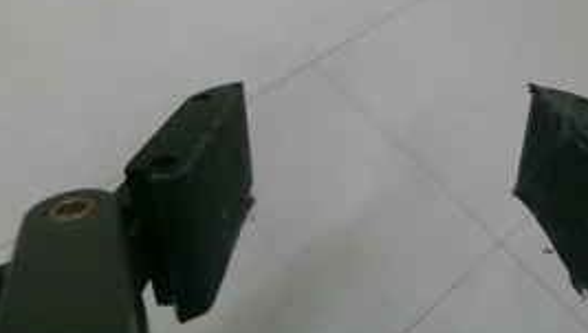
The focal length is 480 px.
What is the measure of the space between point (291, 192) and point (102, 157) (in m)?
0.063

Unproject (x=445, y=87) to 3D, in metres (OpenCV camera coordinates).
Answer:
(0.056, -0.029, 0.170)

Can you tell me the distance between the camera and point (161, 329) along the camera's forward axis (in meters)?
0.134

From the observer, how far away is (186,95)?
0.573 ft

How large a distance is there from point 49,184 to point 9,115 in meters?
0.034

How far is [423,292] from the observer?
0.441 feet

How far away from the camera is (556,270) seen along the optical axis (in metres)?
0.134

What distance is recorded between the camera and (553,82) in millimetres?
168

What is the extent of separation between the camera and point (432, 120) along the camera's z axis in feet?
0.536

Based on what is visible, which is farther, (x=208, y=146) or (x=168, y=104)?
(x=168, y=104)

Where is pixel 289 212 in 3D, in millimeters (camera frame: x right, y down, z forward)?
(-1, 14, 149)

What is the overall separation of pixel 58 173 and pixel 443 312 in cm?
12.7

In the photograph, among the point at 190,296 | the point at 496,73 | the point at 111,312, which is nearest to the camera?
the point at 111,312

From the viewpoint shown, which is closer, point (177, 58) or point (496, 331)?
point (496, 331)

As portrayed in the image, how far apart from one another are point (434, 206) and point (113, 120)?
112mm

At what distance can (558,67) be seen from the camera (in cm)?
17.1

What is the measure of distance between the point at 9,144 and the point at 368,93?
121 millimetres

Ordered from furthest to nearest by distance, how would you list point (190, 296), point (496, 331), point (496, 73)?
1. point (496, 73)
2. point (496, 331)
3. point (190, 296)

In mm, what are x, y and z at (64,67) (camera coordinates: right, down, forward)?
(-82, -36, 184)

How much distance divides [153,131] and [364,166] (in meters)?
0.072

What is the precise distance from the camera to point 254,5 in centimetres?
19.6

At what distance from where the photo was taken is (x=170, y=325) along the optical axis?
0.135 m

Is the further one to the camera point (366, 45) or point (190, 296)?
point (366, 45)
